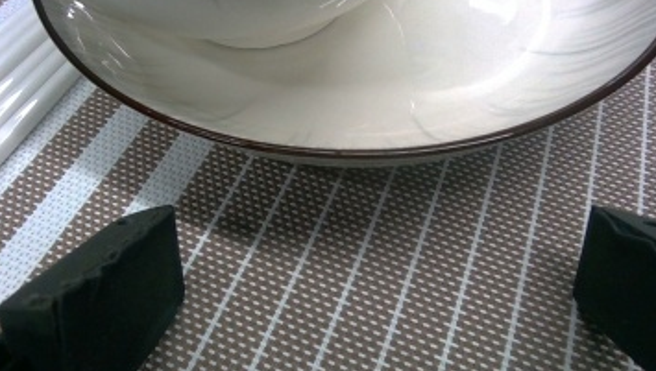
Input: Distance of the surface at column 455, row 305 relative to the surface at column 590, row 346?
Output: Roughly 30 millimeters
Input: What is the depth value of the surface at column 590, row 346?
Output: Roughly 86 millimeters
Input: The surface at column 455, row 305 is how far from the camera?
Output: Roughly 91 millimeters
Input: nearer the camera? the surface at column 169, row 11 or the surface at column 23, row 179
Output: The surface at column 169, row 11
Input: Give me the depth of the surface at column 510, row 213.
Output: Roughly 102 millimeters
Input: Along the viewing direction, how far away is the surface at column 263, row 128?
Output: Roughly 102 millimeters
